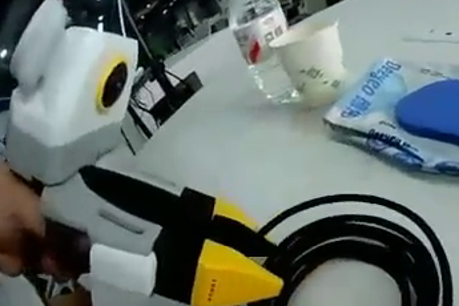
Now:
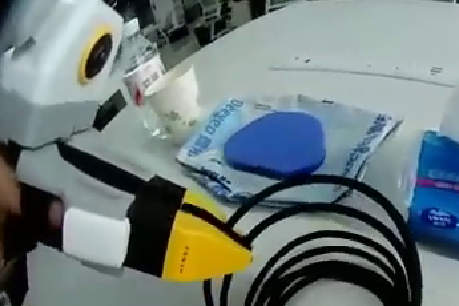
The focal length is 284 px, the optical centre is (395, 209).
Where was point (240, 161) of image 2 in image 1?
[424, 127]
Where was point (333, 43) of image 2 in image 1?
out of view
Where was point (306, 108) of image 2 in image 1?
out of view
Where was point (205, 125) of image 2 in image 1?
[361, 85]
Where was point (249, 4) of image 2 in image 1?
out of view
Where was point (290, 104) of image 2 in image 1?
out of view
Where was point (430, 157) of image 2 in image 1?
out of view
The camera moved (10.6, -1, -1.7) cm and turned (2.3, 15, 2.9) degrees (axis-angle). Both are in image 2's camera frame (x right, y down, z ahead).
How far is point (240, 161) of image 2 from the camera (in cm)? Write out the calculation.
Match in image 1: (424, 127)
Lens distortion: too large to triangulate
Depth ≈ 22.5 cm
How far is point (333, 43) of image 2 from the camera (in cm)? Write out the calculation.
Match in image 1: out of view, so can't triangulate
Depth ≈ 43.7 cm
